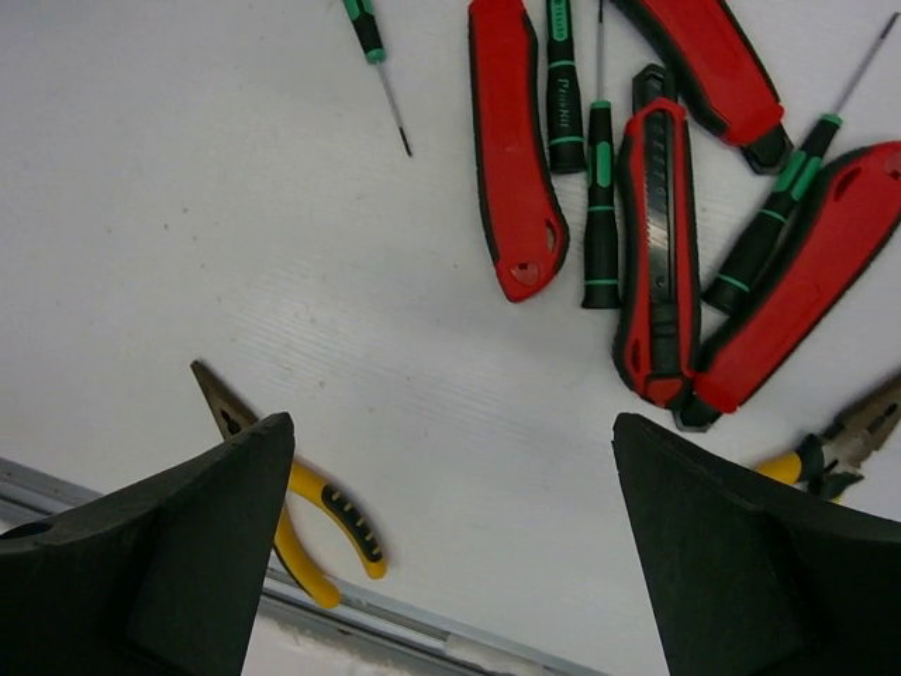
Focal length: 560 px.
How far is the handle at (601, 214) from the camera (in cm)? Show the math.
Physical size ≈ 9.6 cm
Edge pixels: (601, 102), (601, 309)
Size in the image = 309 - 102 = 207 px
Distance = focal length * physical size / size in the image = 560 * 9.6 / 207 = 26.0 cm
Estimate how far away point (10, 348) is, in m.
0.334
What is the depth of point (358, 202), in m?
0.288
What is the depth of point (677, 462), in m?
0.104
